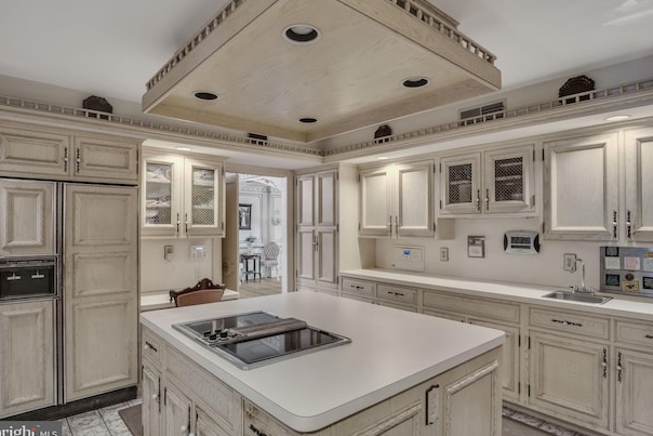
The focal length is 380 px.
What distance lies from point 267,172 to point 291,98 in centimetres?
321

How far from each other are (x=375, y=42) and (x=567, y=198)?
7.98 ft

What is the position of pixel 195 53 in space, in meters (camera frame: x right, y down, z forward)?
(-0.45, -0.56, 1.31)

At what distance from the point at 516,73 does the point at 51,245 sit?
359 centimetres

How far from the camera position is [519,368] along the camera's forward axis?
9.45 feet

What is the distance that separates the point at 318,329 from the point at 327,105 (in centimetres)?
107

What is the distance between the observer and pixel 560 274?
313cm

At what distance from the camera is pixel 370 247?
4.65 meters

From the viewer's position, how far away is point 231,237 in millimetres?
4589

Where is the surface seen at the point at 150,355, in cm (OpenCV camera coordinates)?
(-97, 76, 215)

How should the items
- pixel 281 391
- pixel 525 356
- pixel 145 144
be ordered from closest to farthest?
pixel 281 391 → pixel 525 356 → pixel 145 144

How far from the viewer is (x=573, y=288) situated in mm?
2975

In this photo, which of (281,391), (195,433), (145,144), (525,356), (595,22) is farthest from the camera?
(145,144)

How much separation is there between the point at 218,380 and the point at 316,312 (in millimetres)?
878

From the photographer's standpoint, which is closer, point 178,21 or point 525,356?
point 178,21

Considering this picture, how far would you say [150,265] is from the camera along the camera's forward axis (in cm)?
379

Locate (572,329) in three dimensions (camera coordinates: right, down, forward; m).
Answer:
(1.68, 0.76, 2.60)

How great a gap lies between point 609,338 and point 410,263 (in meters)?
2.04

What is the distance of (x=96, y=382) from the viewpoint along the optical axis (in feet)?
9.88

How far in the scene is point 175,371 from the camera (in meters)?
1.85

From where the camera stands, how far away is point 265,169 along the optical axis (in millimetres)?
4775

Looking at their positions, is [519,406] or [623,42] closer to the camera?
[623,42]

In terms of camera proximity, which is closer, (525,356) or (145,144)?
(525,356)
